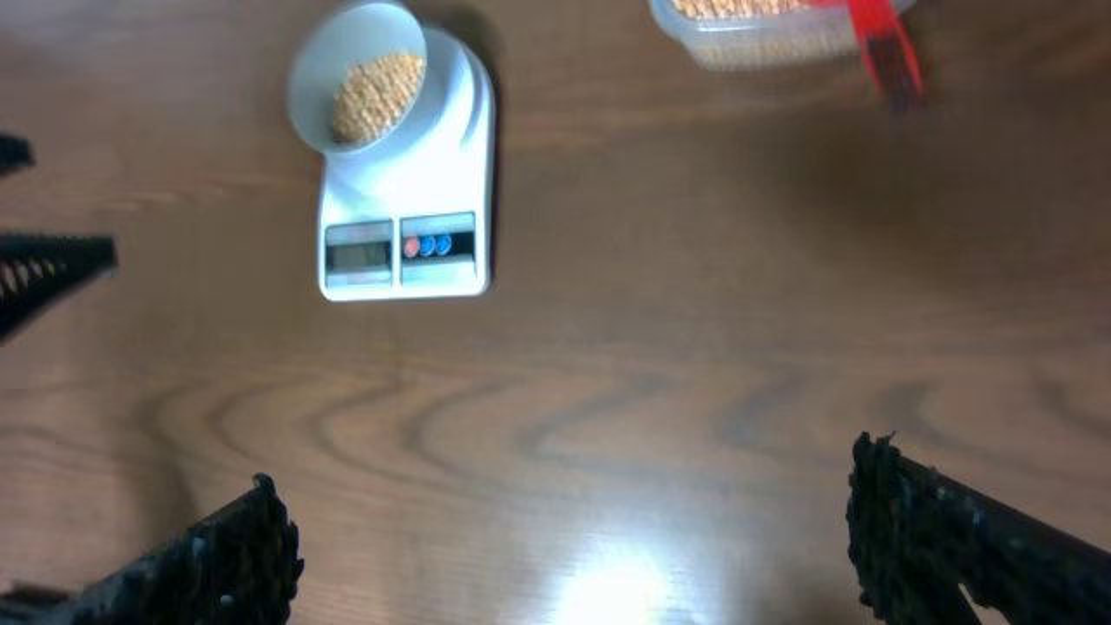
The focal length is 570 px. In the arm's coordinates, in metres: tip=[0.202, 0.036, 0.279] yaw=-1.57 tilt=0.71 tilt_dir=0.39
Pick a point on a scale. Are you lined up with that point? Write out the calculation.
Scale: at (403, 236)
Spot straight below the gripper: (691, 458)
Gap right in the picture ~ -0.211 m
Gap up in the picture ~ 0.165 m
Picture right, in the arm's axes = (cos(yaw), sin(yaw)) = (cos(-1.57), sin(-1.57)) = (0.001, -1.000)
Picture up, in the arm's axes = (-sin(yaw), cos(yaw)) = (1.000, 0.001)
Move = gap right * picture right + gap up * picture up = -0.211 * (0.001, -1.000) + 0.165 * (1.000, 0.001) = (0.165, 0.211) m
Goal = tip + move = (0.202, 0.036) + (0.165, 0.211) = (0.367, 0.247) m
Length of the move = sqrt(0.165**2 + 0.211**2) = 0.268 m
Lined up (within 0.02 m)? 0.268 >= 0.02, so no
